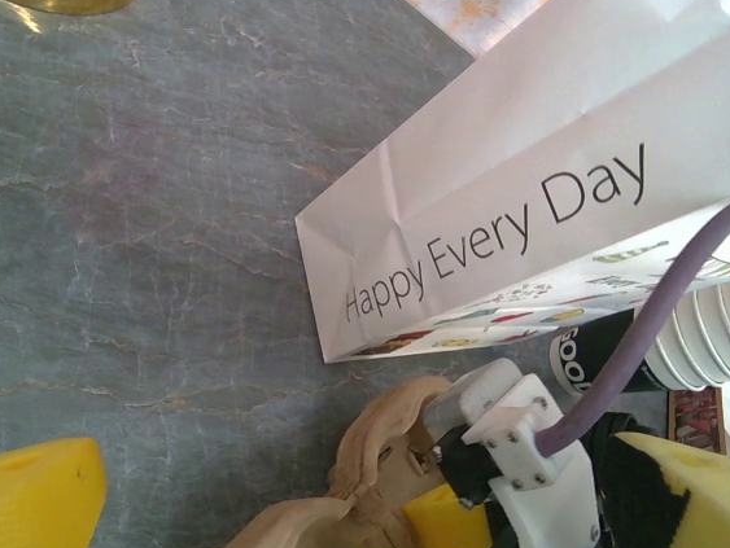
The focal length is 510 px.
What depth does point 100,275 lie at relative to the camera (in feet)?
0.919

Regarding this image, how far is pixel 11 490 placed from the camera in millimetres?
70

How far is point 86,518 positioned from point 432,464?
273mm

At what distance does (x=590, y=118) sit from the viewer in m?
0.204

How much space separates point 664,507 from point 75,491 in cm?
9.4

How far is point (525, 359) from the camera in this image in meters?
0.489

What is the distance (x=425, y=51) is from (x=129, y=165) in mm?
391

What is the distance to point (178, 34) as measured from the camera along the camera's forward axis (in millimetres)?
374

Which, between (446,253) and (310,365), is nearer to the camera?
(446,253)

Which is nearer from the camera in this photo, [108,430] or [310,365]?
[108,430]

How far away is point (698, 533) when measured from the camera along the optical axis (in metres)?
0.070

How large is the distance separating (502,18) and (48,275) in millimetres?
602

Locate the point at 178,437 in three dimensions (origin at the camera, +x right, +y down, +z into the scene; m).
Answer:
(-0.103, 0.090, 0.276)

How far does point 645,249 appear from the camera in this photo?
21.6cm

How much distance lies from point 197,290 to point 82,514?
23.5cm

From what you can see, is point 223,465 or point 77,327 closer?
point 77,327

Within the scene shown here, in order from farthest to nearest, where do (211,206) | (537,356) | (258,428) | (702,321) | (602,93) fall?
(537,356) > (702,321) > (211,206) > (258,428) > (602,93)

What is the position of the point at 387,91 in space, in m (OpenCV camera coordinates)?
(0.022, -0.181, 0.506)

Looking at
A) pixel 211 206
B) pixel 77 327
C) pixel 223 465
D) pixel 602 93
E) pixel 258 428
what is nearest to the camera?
pixel 602 93

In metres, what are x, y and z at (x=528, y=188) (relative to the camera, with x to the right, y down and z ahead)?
(0.071, -0.037, 0.225)

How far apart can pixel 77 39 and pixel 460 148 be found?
26.1cm

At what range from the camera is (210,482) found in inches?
10.93

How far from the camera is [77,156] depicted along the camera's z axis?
295 millimetres
